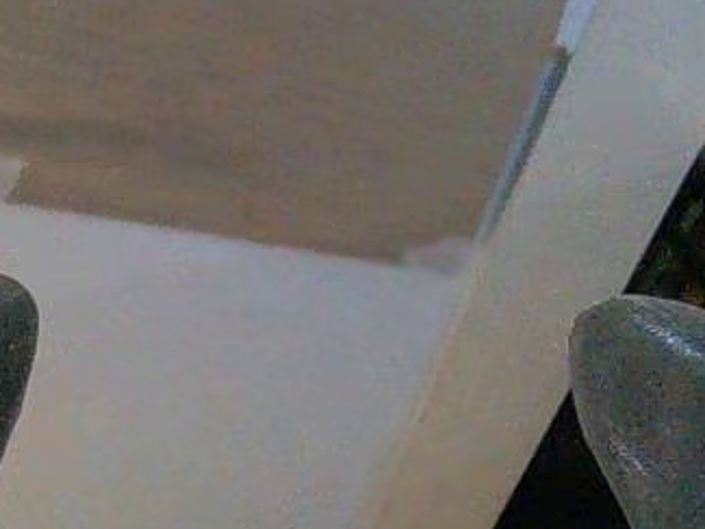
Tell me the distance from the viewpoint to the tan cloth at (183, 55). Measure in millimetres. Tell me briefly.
The camera is separated from the tan cloth at (183, 55) by 405 millimeters.
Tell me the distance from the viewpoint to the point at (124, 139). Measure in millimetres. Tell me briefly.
The camera is separated from the point at (124, 139) by 431 millimeters.
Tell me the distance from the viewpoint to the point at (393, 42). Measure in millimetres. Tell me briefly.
The camera is separated from the point at (393, 42) by 415 millimeters.
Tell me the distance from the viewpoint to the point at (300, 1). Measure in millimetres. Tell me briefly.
The camera is separated from the point at (300, 1) by 399 millimeters.
